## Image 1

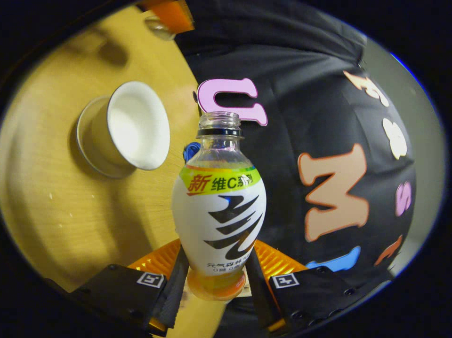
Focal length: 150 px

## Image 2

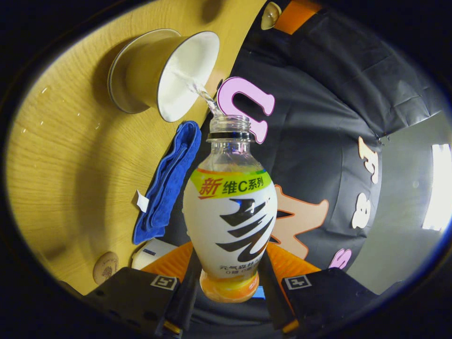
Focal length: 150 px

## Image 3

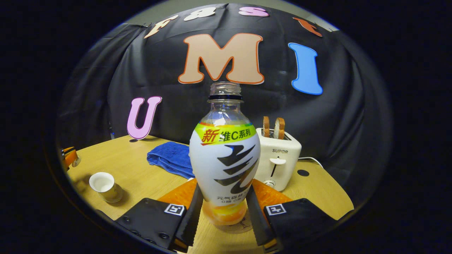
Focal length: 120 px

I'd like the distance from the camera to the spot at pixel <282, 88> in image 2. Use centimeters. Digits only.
73.8
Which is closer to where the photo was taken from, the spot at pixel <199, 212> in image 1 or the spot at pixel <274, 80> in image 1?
spot at pixel <199, 212> in image 1
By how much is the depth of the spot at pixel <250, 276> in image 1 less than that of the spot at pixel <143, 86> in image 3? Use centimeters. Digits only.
53.3
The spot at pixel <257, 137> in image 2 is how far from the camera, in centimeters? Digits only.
70.4
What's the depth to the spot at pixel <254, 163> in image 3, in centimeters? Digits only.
8.4
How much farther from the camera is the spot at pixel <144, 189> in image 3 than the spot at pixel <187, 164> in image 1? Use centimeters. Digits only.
11.1
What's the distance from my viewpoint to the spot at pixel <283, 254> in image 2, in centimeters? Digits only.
9.7
